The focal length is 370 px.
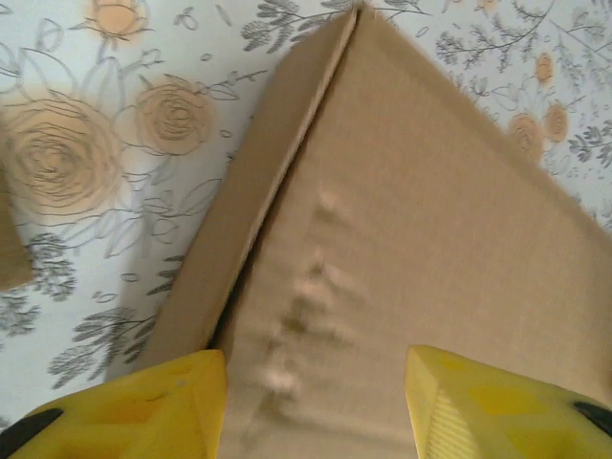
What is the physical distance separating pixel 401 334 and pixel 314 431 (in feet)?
0.147

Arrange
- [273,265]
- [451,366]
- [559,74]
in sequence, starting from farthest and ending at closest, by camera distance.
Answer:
[559,74] > [273,265] > [451,366]

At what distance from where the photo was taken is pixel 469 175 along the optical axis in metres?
0.146

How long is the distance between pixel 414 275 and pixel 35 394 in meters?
0.135

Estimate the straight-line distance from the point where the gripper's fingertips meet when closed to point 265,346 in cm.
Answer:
2.1

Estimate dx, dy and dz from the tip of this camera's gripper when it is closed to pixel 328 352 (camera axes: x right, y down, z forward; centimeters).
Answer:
(0.5, 0.6, 2.9)

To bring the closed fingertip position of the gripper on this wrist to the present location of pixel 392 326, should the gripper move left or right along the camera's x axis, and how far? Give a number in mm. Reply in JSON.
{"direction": "right", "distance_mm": 28}

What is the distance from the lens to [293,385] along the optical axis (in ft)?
0.383

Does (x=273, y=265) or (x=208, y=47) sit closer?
(x=273, y=265)

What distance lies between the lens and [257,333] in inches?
4.20

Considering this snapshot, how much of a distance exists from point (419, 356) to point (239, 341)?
49mm

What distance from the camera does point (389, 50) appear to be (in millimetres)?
121

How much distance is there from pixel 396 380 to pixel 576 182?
236 millimetres

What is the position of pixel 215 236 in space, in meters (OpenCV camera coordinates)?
(-0.032, 0.002, 0.126)

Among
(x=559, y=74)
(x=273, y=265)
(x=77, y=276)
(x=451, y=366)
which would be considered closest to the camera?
(x=451, y=366)

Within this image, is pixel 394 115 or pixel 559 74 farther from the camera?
pixel 559 74

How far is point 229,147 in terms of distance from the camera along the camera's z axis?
0.494 feet

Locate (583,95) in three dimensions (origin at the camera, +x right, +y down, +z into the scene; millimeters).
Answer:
(207, -102, 278)

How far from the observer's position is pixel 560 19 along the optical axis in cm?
26.0

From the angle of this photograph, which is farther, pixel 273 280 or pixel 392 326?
pixel 392 326

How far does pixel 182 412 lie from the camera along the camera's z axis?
0.066 meters

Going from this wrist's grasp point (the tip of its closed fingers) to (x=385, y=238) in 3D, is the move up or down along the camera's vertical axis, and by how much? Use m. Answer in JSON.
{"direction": "up", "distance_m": 0.031}

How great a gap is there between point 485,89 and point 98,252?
22.5 cm

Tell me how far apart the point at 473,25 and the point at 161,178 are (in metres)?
0.200

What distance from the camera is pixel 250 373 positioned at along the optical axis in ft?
0.353

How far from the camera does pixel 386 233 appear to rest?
5.03 inches

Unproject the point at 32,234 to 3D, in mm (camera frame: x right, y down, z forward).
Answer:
(-90, 2, 120)
